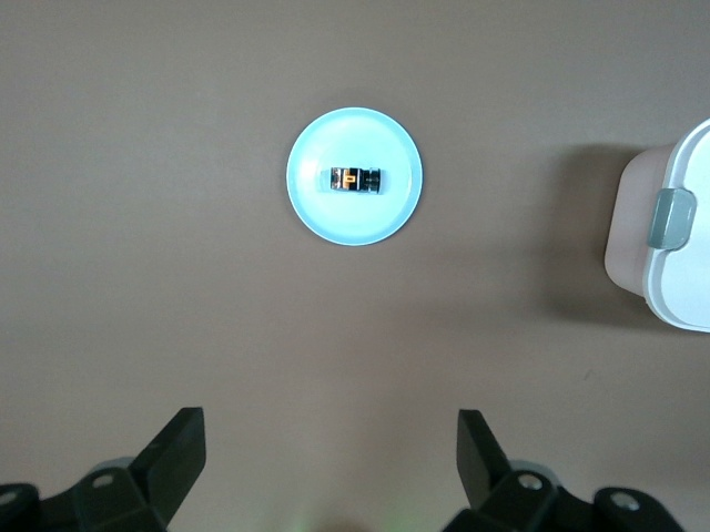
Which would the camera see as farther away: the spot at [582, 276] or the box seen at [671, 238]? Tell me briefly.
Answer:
The spot at [582, 276] is further away.
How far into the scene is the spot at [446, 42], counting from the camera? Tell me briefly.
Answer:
57.5 centimetres or so.
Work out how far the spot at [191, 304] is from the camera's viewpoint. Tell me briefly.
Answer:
63.5 centimetres, roughly.
